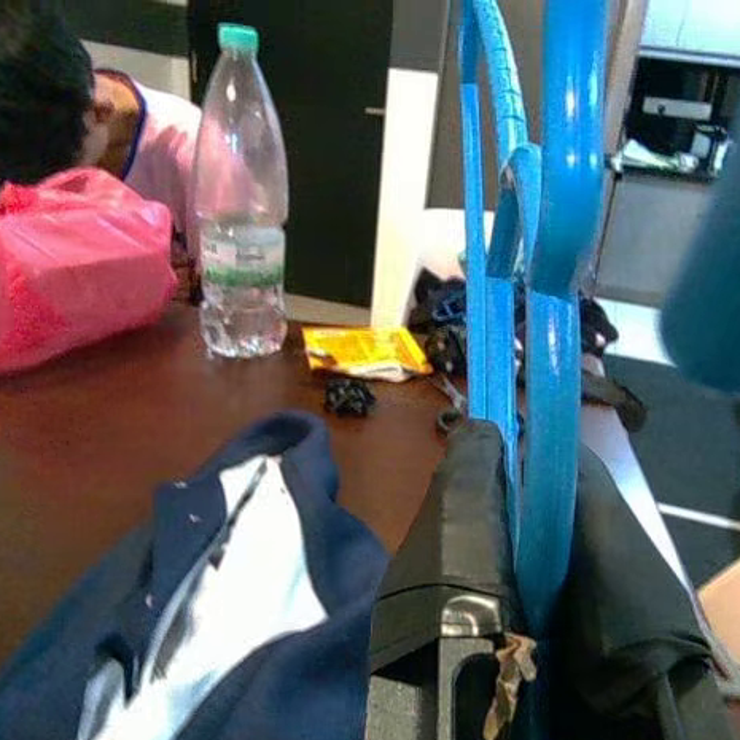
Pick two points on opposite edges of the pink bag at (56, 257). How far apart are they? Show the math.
Physical span ≈ 14.3 cm
Edges: (39, 184), (78, 346)
Apparent span = sqrt((78 - 39)^2 + (346 - 184)^2) = 167 px
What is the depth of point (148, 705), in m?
0.202
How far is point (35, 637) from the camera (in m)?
0.256
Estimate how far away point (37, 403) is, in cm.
47.4
